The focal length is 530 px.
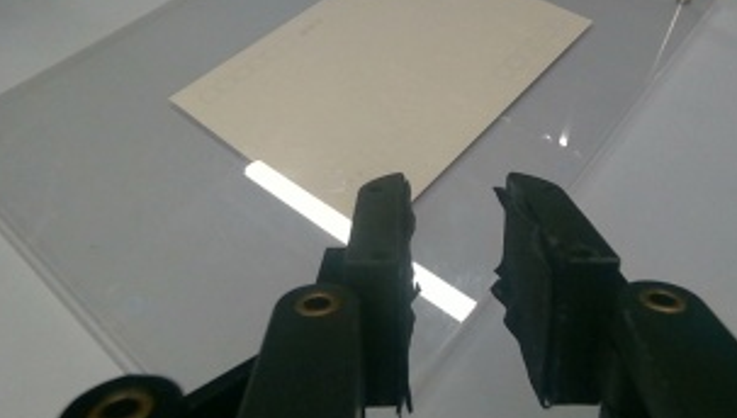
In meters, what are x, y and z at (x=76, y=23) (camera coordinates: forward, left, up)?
(0.307, 0.165, 0.106)

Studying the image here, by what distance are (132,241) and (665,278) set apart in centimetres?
20.9

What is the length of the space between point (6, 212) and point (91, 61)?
0.096 metres

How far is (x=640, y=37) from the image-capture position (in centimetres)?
27.3

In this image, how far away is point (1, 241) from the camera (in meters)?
0.223

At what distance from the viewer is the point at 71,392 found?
186 millimetres

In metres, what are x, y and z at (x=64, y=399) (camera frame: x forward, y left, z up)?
(0.185, 0.100, -0.063)

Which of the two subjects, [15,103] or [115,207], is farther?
[15,103]

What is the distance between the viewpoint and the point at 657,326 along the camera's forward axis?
0.206 feet

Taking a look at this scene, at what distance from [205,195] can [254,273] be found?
4.5cm

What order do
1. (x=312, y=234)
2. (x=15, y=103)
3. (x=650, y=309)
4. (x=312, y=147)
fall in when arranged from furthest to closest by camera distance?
1. (x=15, y=103)
2. (x=312, y=147)
3. (x=312, y=234)
4. (x=650, y=309)

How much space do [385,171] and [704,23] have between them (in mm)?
206

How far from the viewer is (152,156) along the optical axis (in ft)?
0.800

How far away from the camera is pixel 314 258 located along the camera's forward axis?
209 mm

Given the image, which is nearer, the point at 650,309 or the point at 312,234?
the point at 650,309

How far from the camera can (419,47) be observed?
277mm

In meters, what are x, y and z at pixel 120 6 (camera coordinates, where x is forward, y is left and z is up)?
(0.314, 0.145, 0.119)

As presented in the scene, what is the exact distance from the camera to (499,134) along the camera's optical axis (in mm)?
240

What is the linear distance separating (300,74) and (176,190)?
86 millimetres

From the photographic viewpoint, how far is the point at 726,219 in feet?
0.680

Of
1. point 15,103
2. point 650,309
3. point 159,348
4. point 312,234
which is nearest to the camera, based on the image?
point 650,309

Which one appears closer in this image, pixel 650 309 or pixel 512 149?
pixel 650 309

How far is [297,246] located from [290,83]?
95mm
